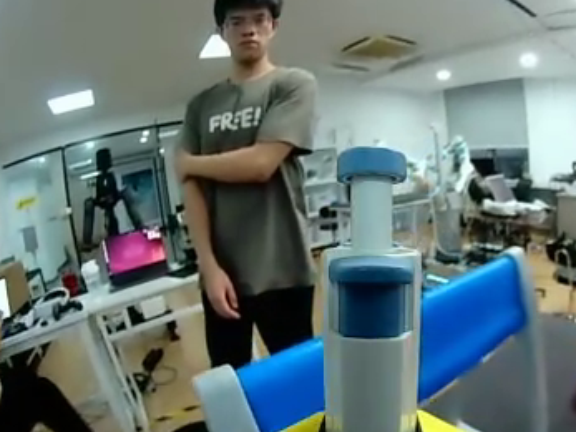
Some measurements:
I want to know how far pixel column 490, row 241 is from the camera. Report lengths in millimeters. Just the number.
2831
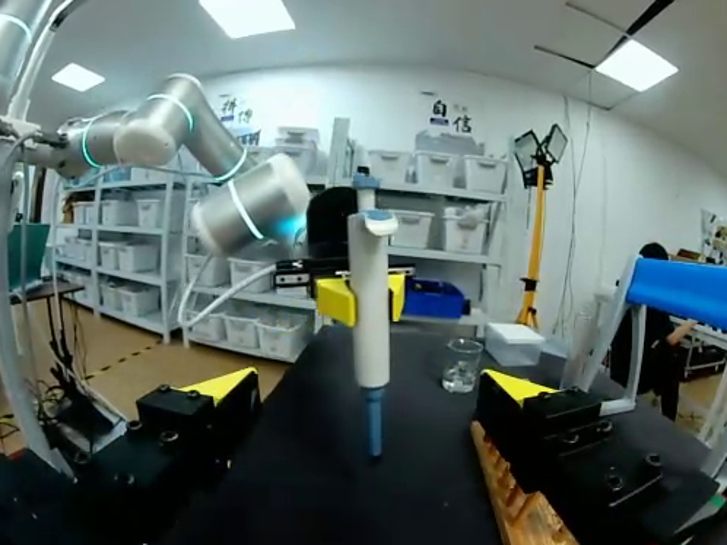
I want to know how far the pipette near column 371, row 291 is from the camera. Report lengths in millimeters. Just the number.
193
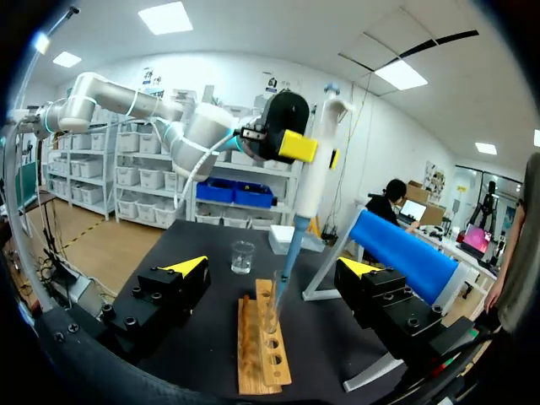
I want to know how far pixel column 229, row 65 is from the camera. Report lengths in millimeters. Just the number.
1988
